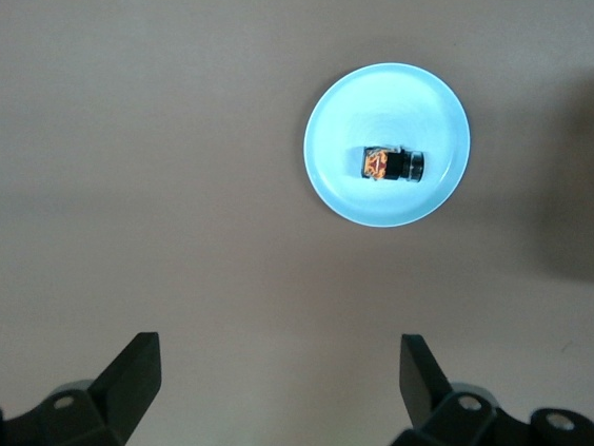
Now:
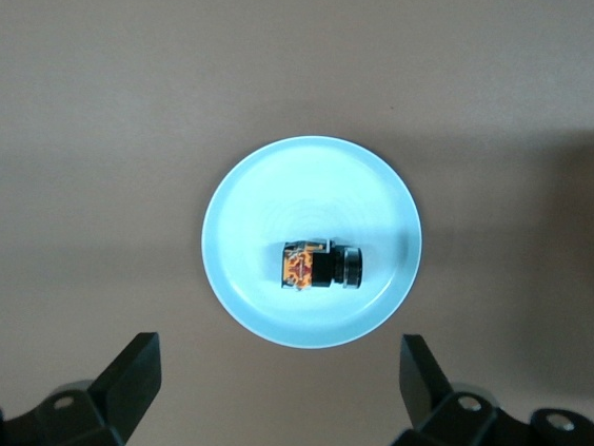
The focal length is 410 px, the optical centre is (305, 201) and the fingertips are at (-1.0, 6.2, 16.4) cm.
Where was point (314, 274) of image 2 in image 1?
[387, 169]
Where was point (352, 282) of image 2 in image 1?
[414, 177]
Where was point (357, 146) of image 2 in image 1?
[426, 72]
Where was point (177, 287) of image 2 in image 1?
[282, 179]
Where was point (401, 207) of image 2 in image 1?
[455, 122]
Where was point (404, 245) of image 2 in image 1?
[455, 151]
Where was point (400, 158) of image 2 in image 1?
[458, 83]
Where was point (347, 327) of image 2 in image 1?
[408, 212]
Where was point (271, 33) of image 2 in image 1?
out of view
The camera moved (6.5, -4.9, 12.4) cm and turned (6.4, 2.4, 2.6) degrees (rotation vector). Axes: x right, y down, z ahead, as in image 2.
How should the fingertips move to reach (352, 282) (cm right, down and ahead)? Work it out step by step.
In image 1: (414, 177)
Lens distortion: small
With the camera's turn undone = (414, 177) rotated by (-6.4, -2.4, -2.6) degrees = (396, 218)
Disparity in y = 218 - 282 = -64 px
Pixels from centre = 218 - 201 = 17 px
Depth = (focal length * move down - pixels from centre * move ahead) / disparity = (410 * (-4.9) - 17 * 12.4) / (-64) = (-2009 - 210.8) / (-64) = -2219.8 / (-64) = 34.7 cm
Right of the camera = (x - centre x) * depth / focal length = (352 - 305) * 34.7 / 410 = 4.0 cm
Down from the camera = (y - centre y) * depth / focal length = (282 - 201) * 34.7 / 410 = 6.9 cm
From the fingertips = (right, down, depth) - fingertips = (4.0, 6.9, 34.7) - (-1.0, 6.2, 16.4) = (5.0, 0.7, 18.3) cm
Between the fingers? no
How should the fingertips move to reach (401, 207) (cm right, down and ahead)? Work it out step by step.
In image 1: (455, 122)
Lens distortion: small
With the camera's turn undone = (455, 122) rotated by (-6.4, -2.4, -2.6) degrees = (431, 163)
Disparity in y = 163 - 207 = -44 px
Pixels from centre = 163 - 201 = -38 px
Depth = (focal length * move down - pixels from centre * move ahead) / disparity = (410 * (-4.9) - (-38) * 12.4) / (-44) = (-2009 - (-471.2)) / (-44) = -1537.8 / (-44) = 34.9 cm
Right of the camera = (x - centre x) * depth / focal length = (401 - 305) * 34.9 / 410 = 8.2 cm
Down from the camera = (y - centre y) * depth / focal length = (207 - 201) * 34.9 / 410 = 0.5 cm
From the fingertips = (right, down, depth) - fingertips = (8.2, 0.5, 34.9) - (-1.0, 6.2, 16.4) = (9.2, -5.7, 18.5) cm
Between the fingers? no
